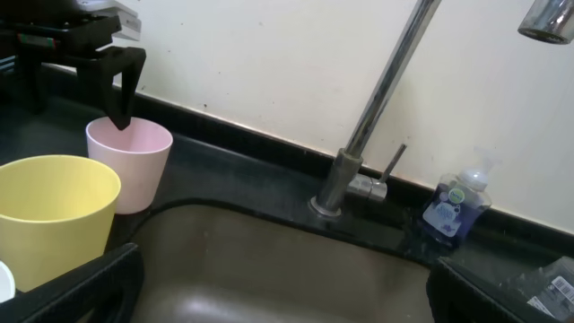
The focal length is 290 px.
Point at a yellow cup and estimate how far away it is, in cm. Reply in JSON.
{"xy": [58, 187], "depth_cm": 24.2}
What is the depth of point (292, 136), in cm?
48.8
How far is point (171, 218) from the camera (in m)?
0.341
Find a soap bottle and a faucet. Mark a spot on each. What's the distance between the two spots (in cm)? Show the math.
Soap bottle: at (459, 202), depth ≈ 43.6 cm
Faucet: at (549, 22), depth ≈ 21.5 cm
Gap in the image plane ≈ 17.4 cm
Depth gap = 43.6 - 21.5 = 22.1 cm
Straight-line distance = sqrt(gap in the image plane^2 + depth gap^2) = sqrt(17.4^2 + 22.1^2) = 28.1 cm
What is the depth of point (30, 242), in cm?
18.7
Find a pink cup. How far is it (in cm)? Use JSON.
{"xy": [146, 144], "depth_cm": 33.2}
